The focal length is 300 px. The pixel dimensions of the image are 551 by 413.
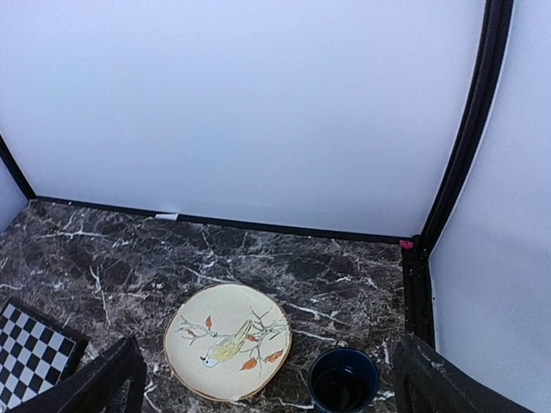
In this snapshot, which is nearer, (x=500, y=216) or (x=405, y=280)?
(x=500, y=216)

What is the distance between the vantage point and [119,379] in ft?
0.25

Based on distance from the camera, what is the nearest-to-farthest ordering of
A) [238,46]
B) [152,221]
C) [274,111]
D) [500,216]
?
[500,216] → [238,46] → [274,111] → [152,221]

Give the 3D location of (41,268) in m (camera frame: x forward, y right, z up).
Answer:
(0.570, -0.556, -0.150)

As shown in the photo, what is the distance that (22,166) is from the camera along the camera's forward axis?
2.412ft

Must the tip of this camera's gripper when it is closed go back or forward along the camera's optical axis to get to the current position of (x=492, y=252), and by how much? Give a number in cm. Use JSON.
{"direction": "forward", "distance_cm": 22.4}

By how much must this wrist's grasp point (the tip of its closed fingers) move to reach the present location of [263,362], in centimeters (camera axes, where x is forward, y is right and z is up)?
(30.6, -0.6, -18.0)

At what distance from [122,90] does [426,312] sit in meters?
0.69

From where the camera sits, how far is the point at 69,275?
1.810ft

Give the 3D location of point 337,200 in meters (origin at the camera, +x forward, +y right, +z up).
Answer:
(0.557, 0.135, 0.014)

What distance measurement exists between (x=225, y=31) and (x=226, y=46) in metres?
0.03

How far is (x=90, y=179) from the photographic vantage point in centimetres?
68.3

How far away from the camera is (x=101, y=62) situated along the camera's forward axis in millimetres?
443

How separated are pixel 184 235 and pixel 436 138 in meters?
0.52

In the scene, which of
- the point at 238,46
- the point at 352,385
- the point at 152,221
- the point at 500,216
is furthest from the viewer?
the point at 152,221

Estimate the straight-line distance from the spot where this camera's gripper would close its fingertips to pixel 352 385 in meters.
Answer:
0.35

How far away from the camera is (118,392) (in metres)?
0.08

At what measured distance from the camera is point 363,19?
1.068 feet

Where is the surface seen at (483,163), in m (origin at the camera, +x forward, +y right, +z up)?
(0.363, 0.328, 0.066)

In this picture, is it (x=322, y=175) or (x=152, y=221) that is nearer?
(x=322, y=175)

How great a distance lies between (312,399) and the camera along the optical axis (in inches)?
11.76

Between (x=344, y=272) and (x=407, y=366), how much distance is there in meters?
0.45

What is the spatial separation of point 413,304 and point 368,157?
27.4cm

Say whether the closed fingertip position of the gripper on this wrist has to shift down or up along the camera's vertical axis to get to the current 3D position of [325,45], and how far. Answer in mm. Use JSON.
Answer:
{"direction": "up", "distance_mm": 278}

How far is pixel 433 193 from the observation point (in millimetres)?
493

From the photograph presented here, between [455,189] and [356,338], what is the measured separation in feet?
1.00

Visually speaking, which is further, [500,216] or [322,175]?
[322,175]
